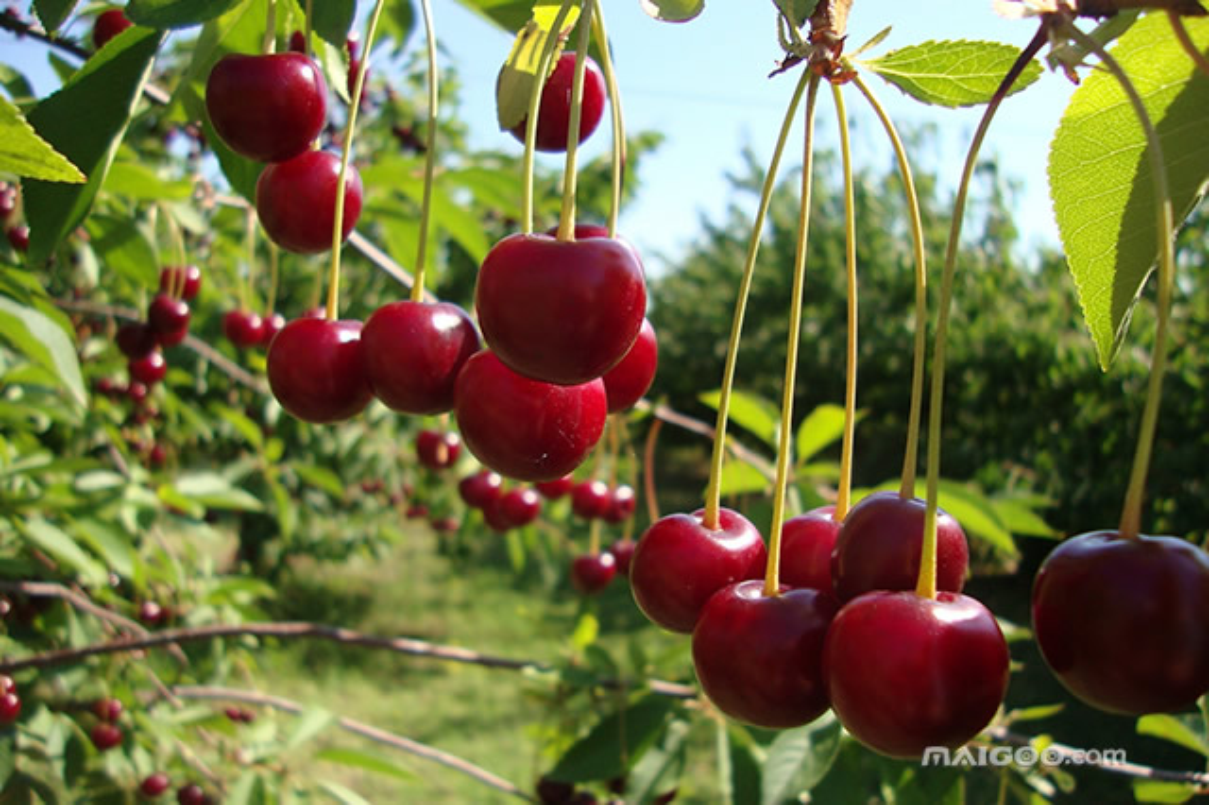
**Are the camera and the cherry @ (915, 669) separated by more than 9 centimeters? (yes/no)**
yes

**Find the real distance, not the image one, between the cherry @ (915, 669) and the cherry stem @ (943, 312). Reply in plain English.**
Straight-line distance, the cherry @ (915, 669) to the cherry stem @ (943, 312): 4.2 centimeters.

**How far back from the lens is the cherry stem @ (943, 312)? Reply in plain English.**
The range from the camera to the cherry stem @ (943, 312) is 16.2 centimeters.

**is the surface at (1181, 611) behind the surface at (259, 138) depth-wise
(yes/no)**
no

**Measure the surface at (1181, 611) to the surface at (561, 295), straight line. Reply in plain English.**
In the real scene, the surface at (1181, 611) and the surface at (561, 295) are separated by 8.3 centimeters, point to point.

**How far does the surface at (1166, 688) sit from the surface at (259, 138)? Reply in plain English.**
As the crow flies, the surface at (259, 138) to the surface at (1166, 688) is 16.2 centimeters.

